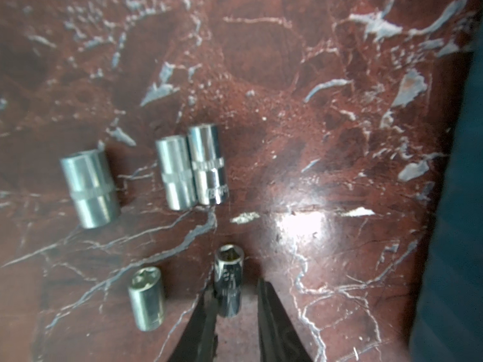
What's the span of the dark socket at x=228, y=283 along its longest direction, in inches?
1.1 in

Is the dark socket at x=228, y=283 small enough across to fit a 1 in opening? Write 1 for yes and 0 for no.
1

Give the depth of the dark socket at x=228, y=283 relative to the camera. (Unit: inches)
3.4 in

